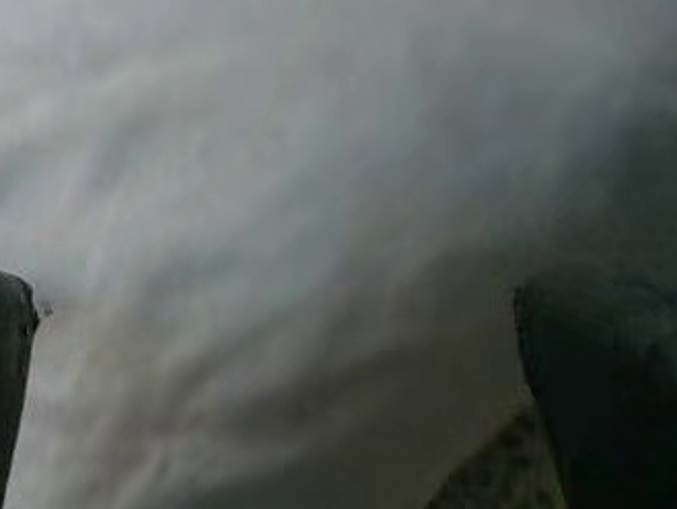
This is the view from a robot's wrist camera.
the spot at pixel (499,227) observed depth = 6 inches.
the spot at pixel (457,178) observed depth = 6 inches.
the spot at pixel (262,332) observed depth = 6 inches.
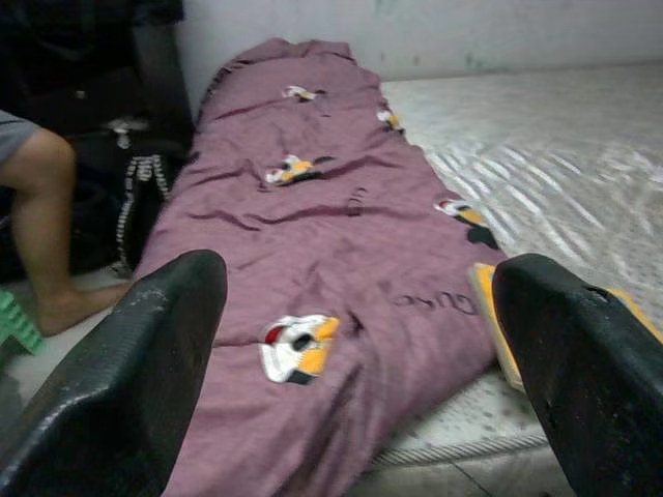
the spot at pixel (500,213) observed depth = 26 inches.
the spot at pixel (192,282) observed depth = 3 inches.
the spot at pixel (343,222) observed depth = 24 inches.
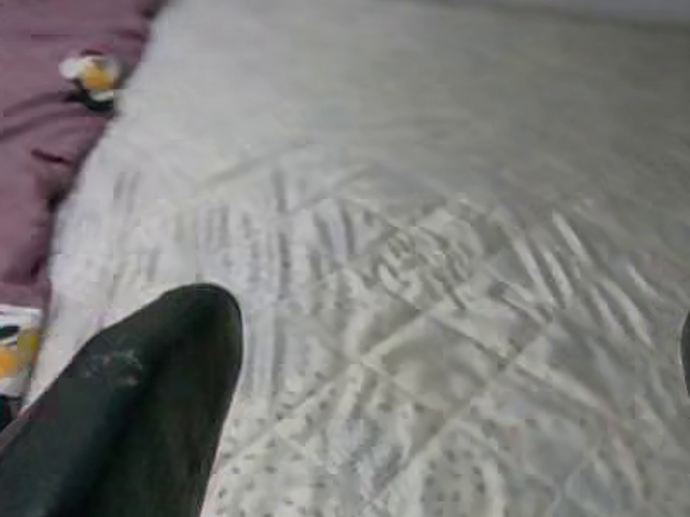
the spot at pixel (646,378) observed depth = 23 inches.
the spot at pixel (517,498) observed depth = 19 inches.
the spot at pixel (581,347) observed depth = 24 inches.
